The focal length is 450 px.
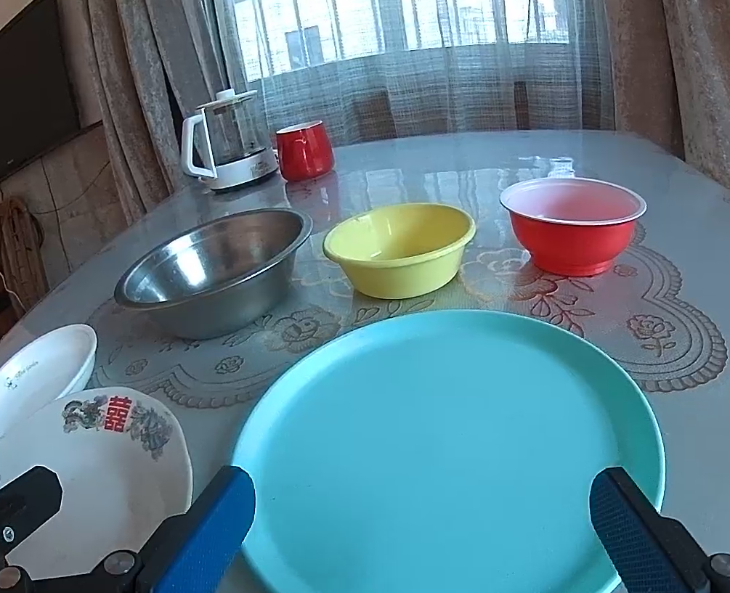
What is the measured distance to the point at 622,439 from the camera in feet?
0.588

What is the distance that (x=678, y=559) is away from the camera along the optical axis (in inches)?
2.18

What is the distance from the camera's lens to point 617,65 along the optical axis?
0.799 metres

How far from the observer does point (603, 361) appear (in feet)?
0.715

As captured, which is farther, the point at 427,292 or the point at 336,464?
the point at 427,292

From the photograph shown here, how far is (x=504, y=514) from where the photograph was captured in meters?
0.165

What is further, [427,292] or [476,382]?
[427,292]

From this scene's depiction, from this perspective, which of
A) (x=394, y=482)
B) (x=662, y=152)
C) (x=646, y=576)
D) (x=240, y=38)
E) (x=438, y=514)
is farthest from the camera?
(x=240, y=38)

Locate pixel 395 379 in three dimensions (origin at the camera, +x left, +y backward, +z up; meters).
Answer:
(-0.017, -0.252, -0.048)

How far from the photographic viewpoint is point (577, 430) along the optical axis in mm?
193

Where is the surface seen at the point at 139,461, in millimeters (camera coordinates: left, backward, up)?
(120, -200, -81)

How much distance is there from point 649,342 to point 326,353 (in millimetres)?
203

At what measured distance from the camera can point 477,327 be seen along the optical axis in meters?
0.275

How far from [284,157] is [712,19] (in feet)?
2.945

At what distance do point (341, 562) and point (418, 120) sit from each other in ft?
3.646

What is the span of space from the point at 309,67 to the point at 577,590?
123.7 cm

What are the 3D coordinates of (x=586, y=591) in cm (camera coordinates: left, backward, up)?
(-7.7, -12.0, -10.6)

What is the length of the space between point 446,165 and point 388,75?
1.874ft

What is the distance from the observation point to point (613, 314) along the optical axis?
0.270m

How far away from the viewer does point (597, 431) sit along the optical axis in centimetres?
19.0

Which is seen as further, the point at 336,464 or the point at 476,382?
the point at 476,382

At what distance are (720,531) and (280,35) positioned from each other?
1.379 metres

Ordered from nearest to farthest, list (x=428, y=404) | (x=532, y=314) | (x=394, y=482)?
(x=394, y=482)
(x=428, y=404)
(x=532, y=314)
